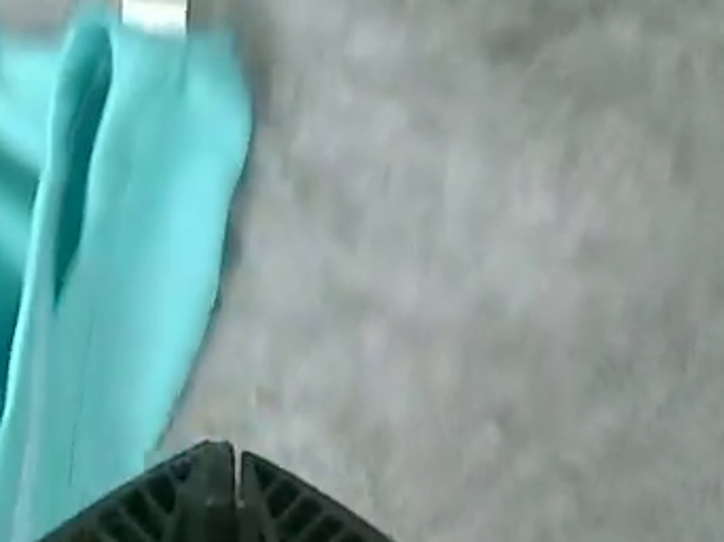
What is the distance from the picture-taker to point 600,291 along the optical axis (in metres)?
0.227

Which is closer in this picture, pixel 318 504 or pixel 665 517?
pixel 318 504

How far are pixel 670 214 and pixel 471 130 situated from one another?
50mm

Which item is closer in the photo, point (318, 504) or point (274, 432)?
point (318, 504)

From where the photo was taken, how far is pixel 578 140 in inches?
8.57

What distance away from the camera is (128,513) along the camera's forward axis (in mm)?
109

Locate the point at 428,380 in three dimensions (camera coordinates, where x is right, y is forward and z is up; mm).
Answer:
(16, 231, -26)

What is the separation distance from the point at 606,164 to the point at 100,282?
0.377 ft

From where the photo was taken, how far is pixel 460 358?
230mm

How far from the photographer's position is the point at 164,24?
8.06 inches

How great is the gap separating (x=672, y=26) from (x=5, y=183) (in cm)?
14.7

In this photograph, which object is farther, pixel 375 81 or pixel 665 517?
pixel 665 517

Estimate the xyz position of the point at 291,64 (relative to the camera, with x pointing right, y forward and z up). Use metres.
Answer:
(-0.016, 0.211, 0.045)

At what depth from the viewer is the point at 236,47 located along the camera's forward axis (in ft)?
0.685

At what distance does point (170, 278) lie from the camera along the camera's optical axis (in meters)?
0.211

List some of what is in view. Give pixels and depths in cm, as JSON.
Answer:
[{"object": "small white tag", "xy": [155, 13], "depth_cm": 20.6}]

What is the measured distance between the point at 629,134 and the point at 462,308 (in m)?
0.053

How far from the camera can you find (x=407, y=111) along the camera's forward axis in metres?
0.214
